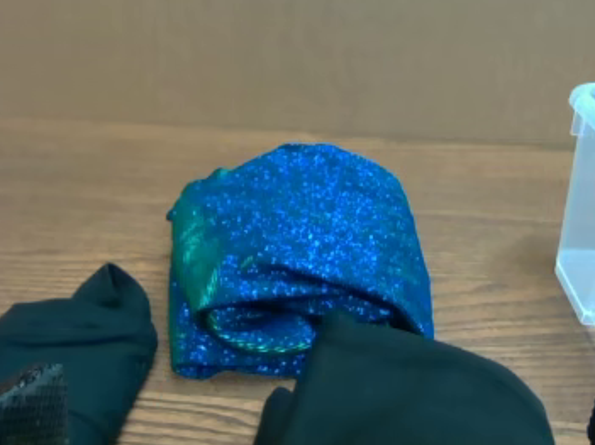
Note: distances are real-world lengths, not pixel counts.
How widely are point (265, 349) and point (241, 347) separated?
0.042ft

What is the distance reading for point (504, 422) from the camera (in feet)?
0.77

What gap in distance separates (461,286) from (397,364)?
158 mm

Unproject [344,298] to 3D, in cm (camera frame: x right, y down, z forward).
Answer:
(2.6, 4.0, 29.4)

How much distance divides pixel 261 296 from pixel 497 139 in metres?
0.42

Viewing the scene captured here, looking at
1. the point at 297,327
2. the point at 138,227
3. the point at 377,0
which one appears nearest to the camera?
the point at 297,327

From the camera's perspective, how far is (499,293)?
385 millimetres

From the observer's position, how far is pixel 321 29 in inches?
22.31

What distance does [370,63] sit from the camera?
0.58 metres

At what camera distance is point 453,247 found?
17.05 inches

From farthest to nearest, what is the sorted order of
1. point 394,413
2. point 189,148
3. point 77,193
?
1. point 189,148
2. point 77,193
3. point 394,413

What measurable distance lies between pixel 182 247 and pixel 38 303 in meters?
0.09

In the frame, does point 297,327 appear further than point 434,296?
No

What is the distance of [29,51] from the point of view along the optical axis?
2.023 feet

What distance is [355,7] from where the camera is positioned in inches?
21.73

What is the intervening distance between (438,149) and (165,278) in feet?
1.10

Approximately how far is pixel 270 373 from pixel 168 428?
0.198ft

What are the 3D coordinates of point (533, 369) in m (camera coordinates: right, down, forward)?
(0.142, 0.088, 0.325)

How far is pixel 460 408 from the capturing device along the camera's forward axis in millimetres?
237

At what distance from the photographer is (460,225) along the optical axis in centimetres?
46.0

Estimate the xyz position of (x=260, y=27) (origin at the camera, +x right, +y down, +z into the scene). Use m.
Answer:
(-0.039, -0.205, 0.573)

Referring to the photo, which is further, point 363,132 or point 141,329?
point 363,132

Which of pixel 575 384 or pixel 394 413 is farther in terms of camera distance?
pixel 575 384
